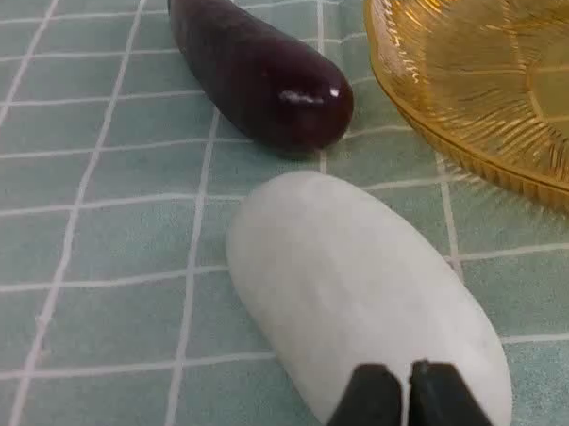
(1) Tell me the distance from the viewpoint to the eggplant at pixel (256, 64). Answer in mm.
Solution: 327
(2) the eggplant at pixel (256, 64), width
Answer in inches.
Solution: 1.6
